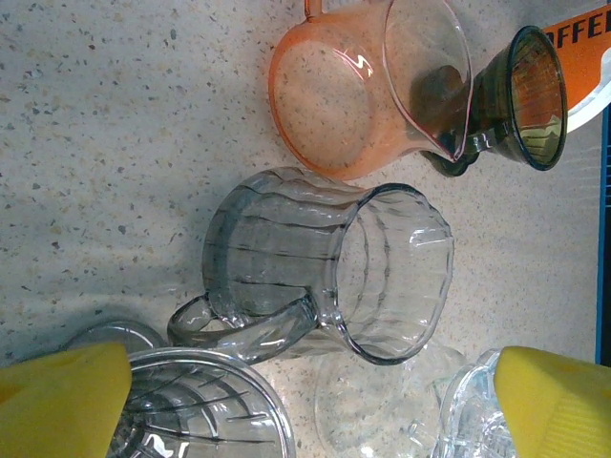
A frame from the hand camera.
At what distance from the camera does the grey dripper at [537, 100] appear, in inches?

It's roughly 12.2 in from the lens.

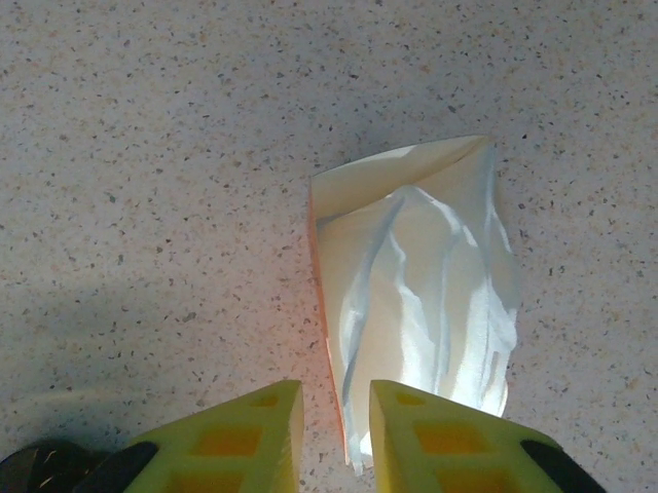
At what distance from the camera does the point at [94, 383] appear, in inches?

It's roughly 8.0 in from the lens.

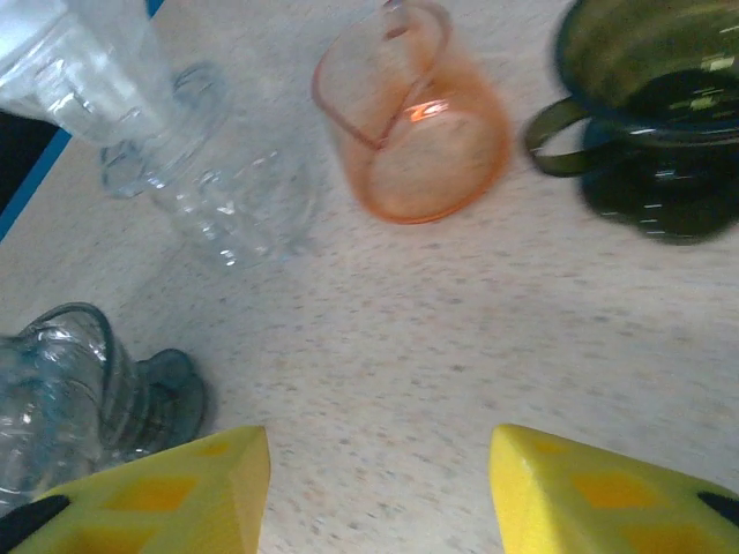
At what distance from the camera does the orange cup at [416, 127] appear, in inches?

It's roughly 12.4 in from the lens.

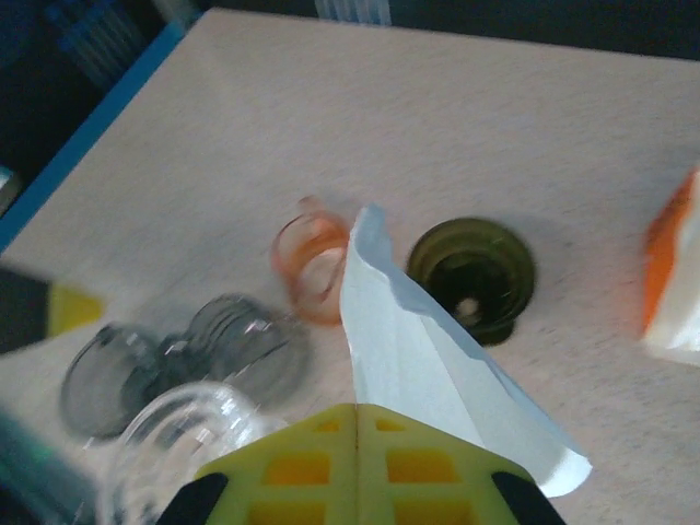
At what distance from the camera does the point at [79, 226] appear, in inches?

It's roughly 24.0 in from the lens.

